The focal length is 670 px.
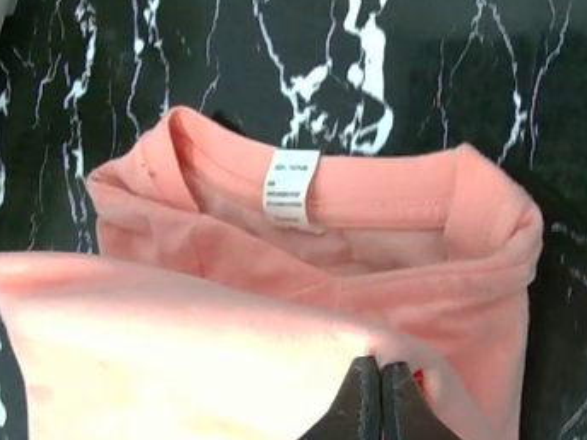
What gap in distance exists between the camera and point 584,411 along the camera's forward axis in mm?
206

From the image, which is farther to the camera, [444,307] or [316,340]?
[444,307]

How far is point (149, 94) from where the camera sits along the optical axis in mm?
347

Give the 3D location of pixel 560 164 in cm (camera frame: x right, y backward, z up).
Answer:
(8.7, -21.0, 1.8)

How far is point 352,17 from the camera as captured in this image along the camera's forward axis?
0.264 m

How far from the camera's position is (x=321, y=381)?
18.2cm

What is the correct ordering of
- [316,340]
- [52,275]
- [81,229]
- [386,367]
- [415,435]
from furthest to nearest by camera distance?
[81,229] → [52,275] → [316,340] → [386,367] → [415,435]

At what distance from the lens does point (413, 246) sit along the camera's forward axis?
236 millimetres

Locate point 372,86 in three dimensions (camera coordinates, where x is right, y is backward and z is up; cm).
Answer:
(3.1, -25.9, 5.1)

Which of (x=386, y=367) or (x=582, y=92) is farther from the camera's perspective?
(x=582, y=92)

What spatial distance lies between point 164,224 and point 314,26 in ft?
0.339

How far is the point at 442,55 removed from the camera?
0.782 ft

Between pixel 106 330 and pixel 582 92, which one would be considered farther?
pixel 106 330

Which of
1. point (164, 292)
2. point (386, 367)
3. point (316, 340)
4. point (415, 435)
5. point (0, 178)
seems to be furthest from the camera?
point (0, 178)

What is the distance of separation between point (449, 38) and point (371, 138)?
48 millimetres

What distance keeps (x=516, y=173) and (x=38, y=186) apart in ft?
0.982

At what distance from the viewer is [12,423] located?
0.463m

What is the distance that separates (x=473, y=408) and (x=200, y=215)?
0.144 meters

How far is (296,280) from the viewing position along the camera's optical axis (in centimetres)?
25.4

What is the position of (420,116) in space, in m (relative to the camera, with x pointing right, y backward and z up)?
(0.047, -0.245, 0.038)

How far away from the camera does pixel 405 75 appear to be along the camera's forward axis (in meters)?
0.249

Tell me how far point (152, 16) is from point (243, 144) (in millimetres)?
98

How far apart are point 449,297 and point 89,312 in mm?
126
